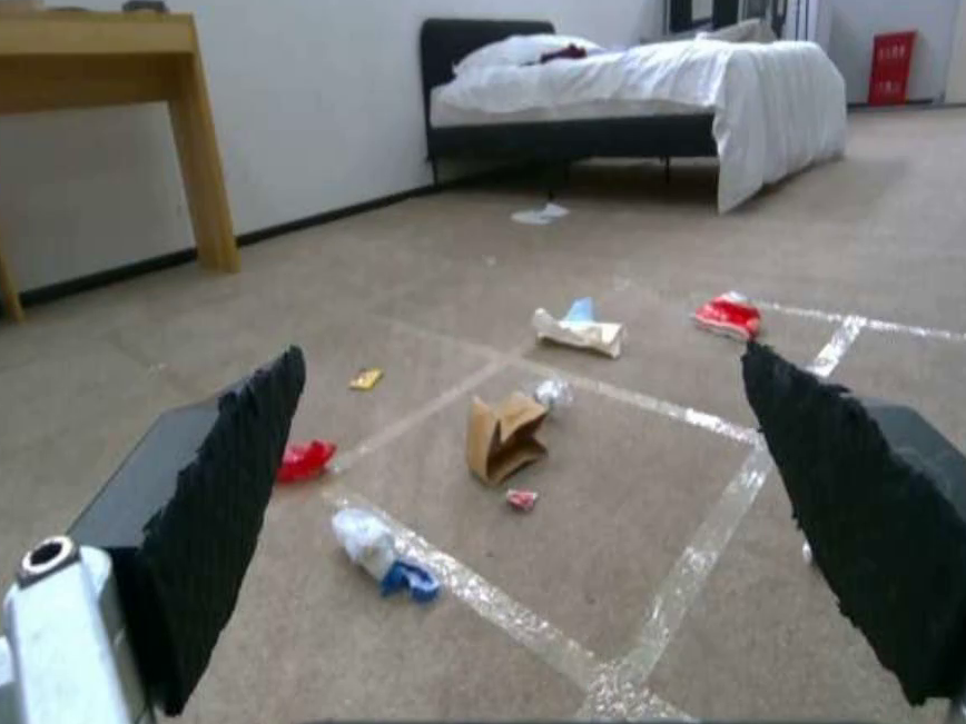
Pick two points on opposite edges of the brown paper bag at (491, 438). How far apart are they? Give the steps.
Actual size ≈ 12.9 cm
Edge pixels: (466, 438), (536, 438)
Apparent size = 536 - 466 = 70 px
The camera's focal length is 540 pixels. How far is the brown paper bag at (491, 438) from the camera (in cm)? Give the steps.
Depth = focal length · actual size / apparent size = 540 · 12.9 / 70 = 99.5 cm
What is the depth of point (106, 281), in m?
2.384
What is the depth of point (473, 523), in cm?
83.2
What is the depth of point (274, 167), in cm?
285.8
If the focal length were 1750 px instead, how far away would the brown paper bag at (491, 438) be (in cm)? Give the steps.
Depth = focal length · actual size / apparent size = 1750 · 12.9 / 70 = 322.5 cm
